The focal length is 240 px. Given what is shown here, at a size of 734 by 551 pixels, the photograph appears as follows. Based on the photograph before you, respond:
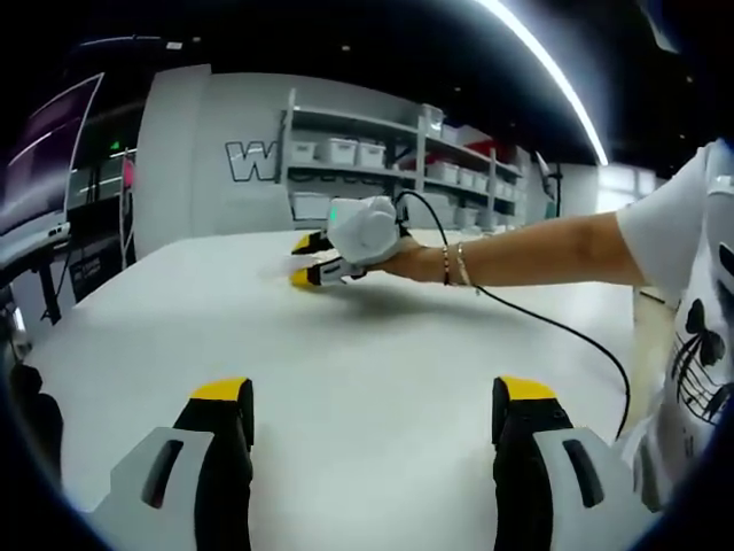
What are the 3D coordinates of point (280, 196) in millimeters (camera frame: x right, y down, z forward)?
(-554, -480, 1343)

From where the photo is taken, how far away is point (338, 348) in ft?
0.68

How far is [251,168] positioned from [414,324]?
109.72 inches

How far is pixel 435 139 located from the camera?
260.2 cm

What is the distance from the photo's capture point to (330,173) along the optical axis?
2.69 m

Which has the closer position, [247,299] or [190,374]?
[190,374]

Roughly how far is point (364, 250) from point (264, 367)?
152 mm

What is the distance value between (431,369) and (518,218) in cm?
456.1

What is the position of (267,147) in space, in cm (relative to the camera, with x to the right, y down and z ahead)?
(-120.2, -148.3, 233.4)

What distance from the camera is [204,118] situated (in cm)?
178.7

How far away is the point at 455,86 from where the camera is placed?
2501 mm

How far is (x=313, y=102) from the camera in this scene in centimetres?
240.1

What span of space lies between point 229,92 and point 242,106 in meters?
0.28

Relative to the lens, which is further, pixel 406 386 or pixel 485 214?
pixel 485 214

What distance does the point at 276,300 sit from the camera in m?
0.30

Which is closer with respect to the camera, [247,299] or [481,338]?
[481,338]

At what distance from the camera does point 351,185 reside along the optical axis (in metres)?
2.94
